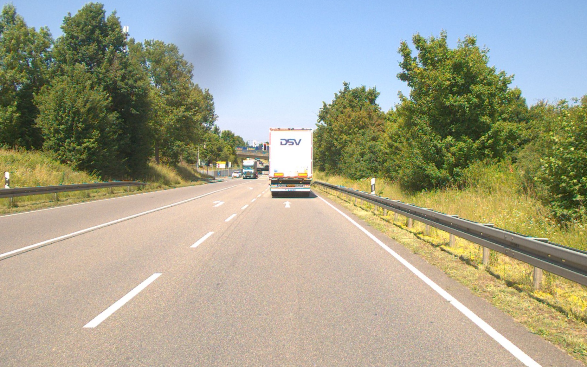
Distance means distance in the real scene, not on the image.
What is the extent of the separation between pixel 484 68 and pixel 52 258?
2064 centimetres

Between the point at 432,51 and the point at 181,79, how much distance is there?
154 feet

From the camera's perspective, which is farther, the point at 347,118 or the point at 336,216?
the point at 347,118

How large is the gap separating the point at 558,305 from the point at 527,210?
8.61 meters

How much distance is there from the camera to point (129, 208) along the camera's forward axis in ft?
74.0

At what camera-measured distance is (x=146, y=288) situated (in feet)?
24.6

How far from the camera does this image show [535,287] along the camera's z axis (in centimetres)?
732

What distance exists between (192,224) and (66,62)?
3377 centimetres

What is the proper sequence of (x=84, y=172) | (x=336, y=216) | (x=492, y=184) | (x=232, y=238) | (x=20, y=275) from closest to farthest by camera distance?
(x=20, y=275), (x=232, y=238), (x=336, y=216), (x=492, y=184), (x=84, y=172)

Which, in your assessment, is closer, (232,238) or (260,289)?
(260,289)

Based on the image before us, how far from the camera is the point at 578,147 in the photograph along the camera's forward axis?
12709 mm

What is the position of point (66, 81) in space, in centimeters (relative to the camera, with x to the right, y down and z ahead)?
(-1555, -666, 3903)

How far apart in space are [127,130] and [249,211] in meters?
28.1

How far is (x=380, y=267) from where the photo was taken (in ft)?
30.1

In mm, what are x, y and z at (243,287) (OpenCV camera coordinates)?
(-663, 1318, 7600)

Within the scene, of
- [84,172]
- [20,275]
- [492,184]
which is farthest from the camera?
[84,172]

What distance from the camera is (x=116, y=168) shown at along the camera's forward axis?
4515 centimetres

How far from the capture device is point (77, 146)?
3884 centimetres

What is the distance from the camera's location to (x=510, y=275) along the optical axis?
8.03 metres

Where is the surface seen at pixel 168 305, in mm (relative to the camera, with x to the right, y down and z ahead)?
(-1421, 1325, 6535)

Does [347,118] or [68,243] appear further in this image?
[347,118]

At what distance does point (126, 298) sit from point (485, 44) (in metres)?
21.1

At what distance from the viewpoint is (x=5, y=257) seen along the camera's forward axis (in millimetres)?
9865
